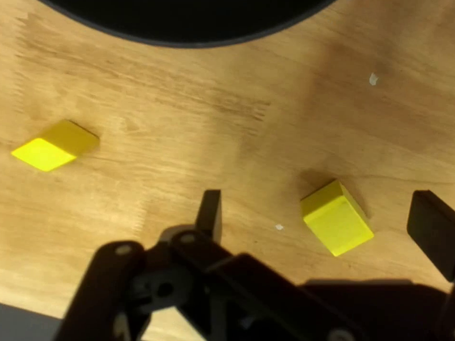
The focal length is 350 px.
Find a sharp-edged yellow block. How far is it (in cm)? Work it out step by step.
Location: (338, 222)
Endpoints: (317, 190), (353, 247)
Size in the image = √((353 − 317)² + (247 − 190)²) = 67 px
Physical size ≈ 4.1 cm
Distance = focal length × physical size ÷ size in the image = 350 × 4.1 ÷ 67 = 21.4 cm
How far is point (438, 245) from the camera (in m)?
0.138
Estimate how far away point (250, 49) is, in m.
0.181
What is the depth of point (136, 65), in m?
0.187
